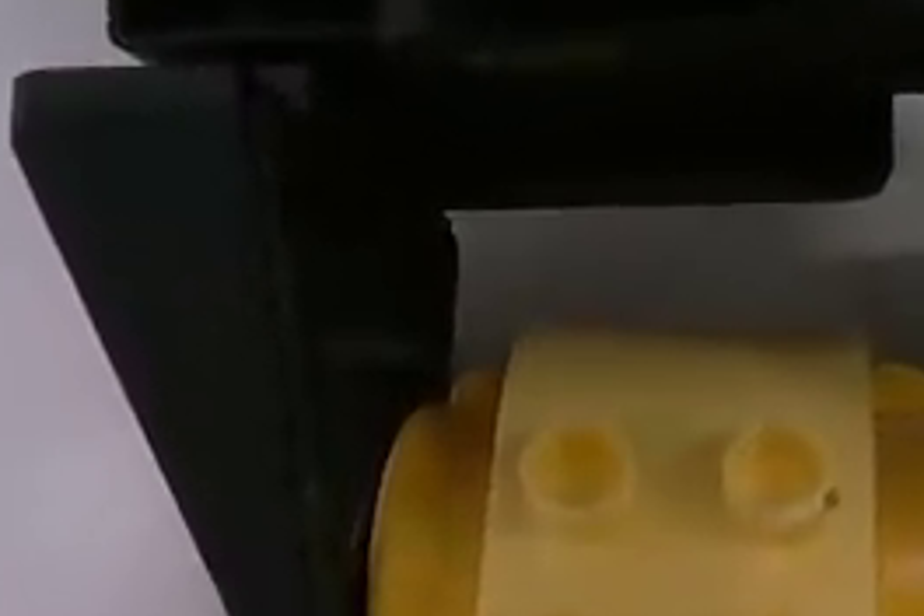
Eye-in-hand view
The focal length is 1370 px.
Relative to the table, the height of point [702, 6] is 7.2 centimetres.
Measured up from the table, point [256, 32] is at 6.8 centimetres.
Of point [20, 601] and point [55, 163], point [20, 601] is lower.
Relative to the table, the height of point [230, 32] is 6.8 centimetres.
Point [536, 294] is 0.0 centimetres above the table.
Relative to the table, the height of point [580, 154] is 3.0 centimetres.
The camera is 13.9 centimetres above the table.
